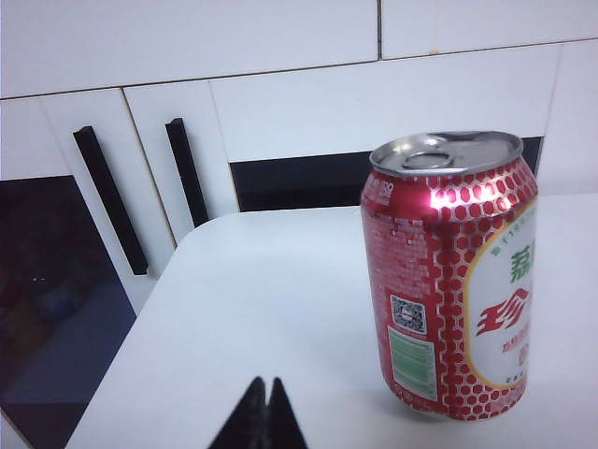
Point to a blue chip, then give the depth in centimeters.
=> no blue chip in view
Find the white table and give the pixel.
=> [280, 309]
